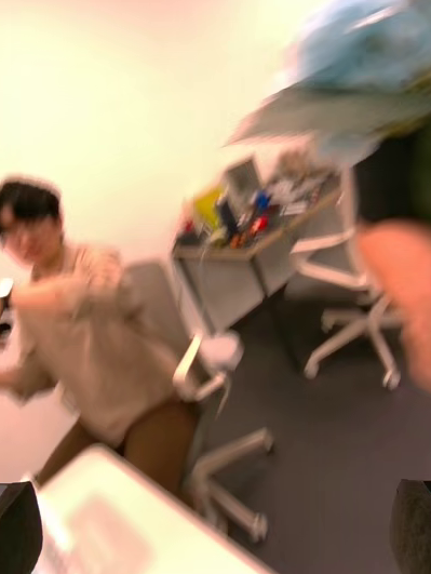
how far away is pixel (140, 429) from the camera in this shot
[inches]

~41.7 inches

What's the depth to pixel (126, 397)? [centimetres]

~108.1 centimetres

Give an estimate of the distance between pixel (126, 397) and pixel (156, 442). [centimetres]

~14.0 centimetres

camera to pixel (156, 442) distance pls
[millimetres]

~1017 millimetres

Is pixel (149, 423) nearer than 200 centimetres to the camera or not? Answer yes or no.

Yes

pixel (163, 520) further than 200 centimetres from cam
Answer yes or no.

No

